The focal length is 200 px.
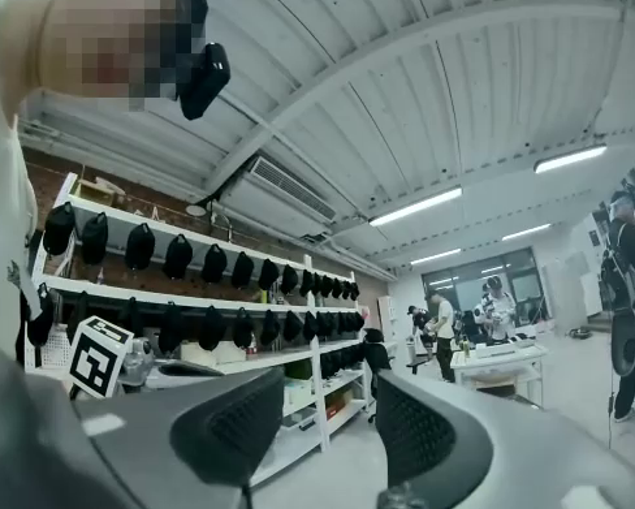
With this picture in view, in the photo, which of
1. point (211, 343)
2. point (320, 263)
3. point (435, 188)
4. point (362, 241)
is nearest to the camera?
point (211, 343)

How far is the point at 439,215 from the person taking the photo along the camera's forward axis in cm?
305.9

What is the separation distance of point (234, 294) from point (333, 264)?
2.181m

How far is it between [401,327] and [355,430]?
4079 mm

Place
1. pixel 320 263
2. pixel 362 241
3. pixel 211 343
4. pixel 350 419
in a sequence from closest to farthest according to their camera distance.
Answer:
pixel 211 343, pixel 350 419, pixel 320 263, pixel 362 241

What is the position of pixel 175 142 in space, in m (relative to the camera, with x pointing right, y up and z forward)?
(-1.338, 1.076, 1.519)

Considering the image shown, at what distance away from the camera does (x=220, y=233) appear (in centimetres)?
202.1

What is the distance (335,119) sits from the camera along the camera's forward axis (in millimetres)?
1547

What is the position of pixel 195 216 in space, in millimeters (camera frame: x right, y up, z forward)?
(-1249, 406, 1851)

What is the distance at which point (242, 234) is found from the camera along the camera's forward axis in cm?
227.1

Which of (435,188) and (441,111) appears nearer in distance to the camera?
(441,111)

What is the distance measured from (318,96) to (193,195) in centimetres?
145.0

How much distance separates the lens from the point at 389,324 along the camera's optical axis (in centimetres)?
456.3

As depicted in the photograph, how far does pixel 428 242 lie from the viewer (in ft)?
12.706

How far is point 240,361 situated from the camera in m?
1.209

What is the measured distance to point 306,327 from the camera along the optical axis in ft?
5.442

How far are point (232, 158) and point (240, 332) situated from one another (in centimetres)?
148.3

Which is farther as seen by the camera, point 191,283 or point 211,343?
point 191,283

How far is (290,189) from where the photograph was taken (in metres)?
1.974

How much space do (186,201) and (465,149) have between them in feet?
9.908

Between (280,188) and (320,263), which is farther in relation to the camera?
(320,263)

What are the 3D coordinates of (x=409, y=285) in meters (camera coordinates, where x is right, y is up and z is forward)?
(2.752, -0.908, 5.454)

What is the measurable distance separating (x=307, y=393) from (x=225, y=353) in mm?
810
